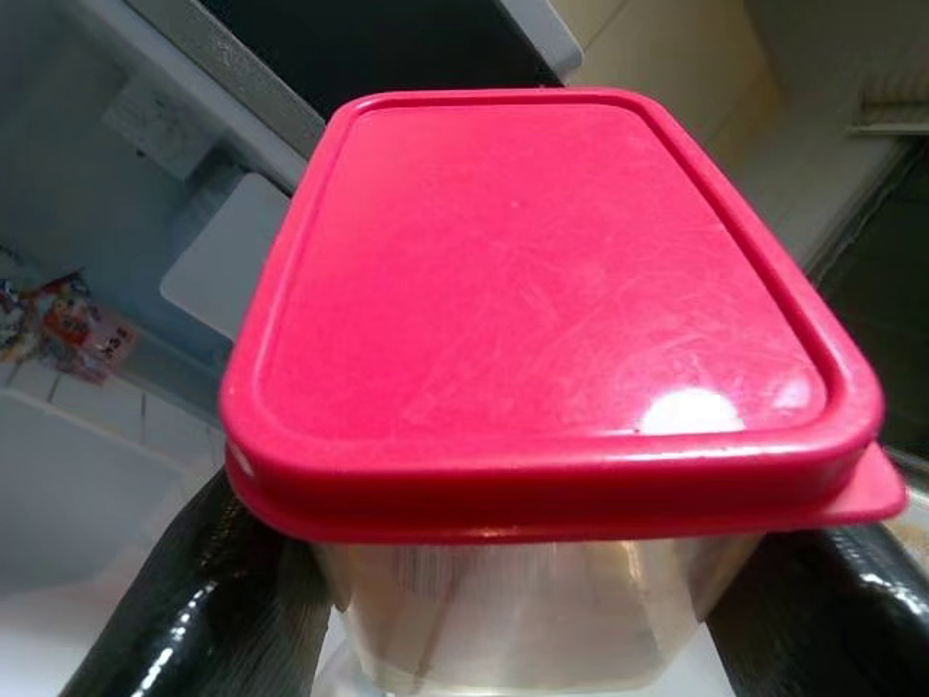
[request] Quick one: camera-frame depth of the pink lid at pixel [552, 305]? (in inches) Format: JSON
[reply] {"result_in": 2.4}
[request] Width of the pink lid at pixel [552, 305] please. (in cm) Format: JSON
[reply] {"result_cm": 5.9}
